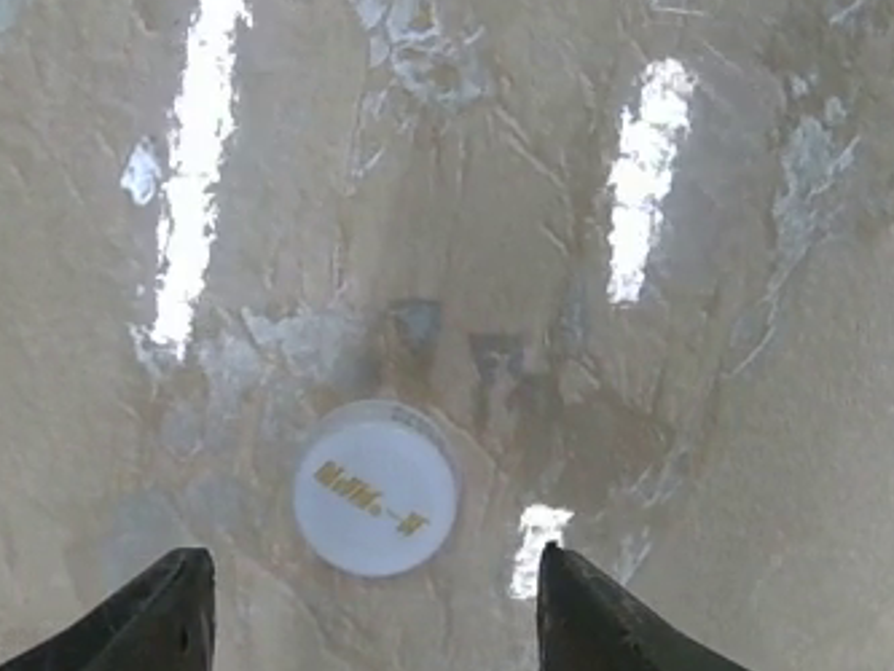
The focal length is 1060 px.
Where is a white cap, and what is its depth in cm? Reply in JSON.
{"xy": [374, 481], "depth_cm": 19.6}
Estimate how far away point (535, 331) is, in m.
0.18
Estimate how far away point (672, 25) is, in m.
0.17
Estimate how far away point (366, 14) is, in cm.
17.2
